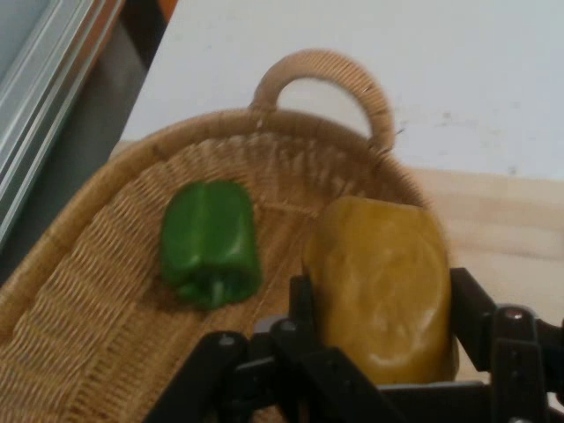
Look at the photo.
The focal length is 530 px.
Estimate depth: the arched wicker handle. Measure in centimetres. Roughly is fine. Leave out the unit. 35
Tell me if the glossy green bell pepper would slide into a 3 centimetres opening without touching the sides. no
I want to know how far the oval woven wicker basket is from the camera. Measure in centimetres. Roughly is fine. Leave out the unit. 38
How far into the scene is the glossy green bell pepper, counting from the camera (centimetres)? Roughly is fine. Leave out the unit. 35
